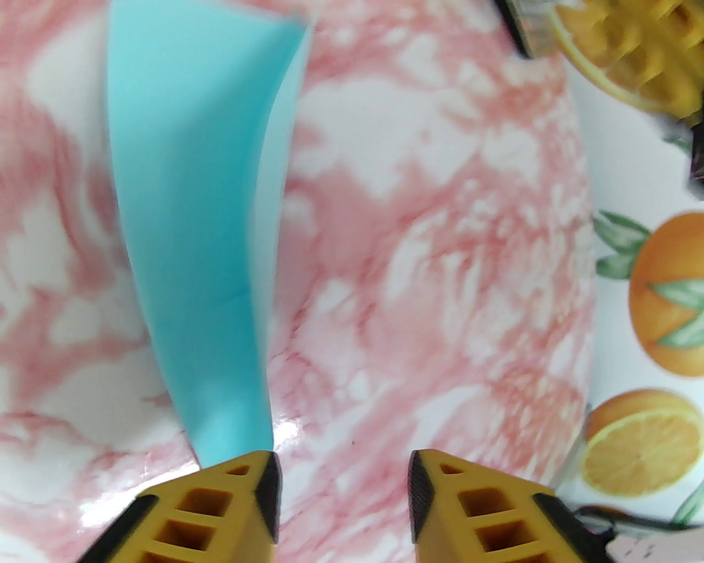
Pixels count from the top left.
Vertically, in the gripper's view, how far is the partly light-blue paper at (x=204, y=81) from the jaws' center line, in cm? Up by 9.5 cm.
Would moving the gripper 10 cm in its pointing direction leave it still before the partly light-blue paper? Nope.
By how much, and which way, is the partly light-blue paper off to the side of the gripper, in cm? Left by 3.8 cm.
